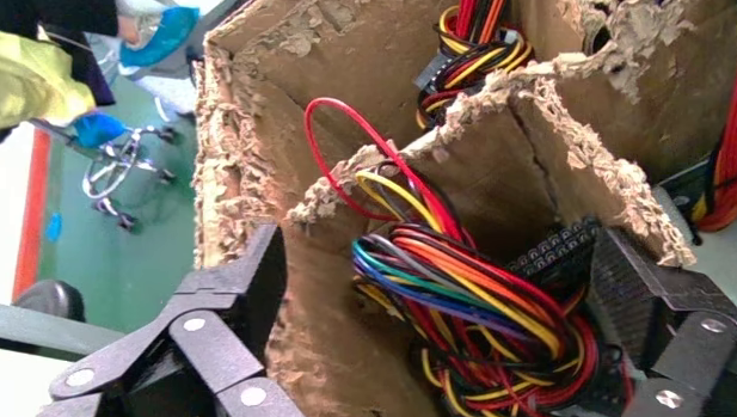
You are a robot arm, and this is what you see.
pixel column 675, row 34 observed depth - 16 centimeters.
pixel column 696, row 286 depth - 11 centimeters.
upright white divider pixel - No upright white divider in view.
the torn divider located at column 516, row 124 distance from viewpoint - 17 centimeters.
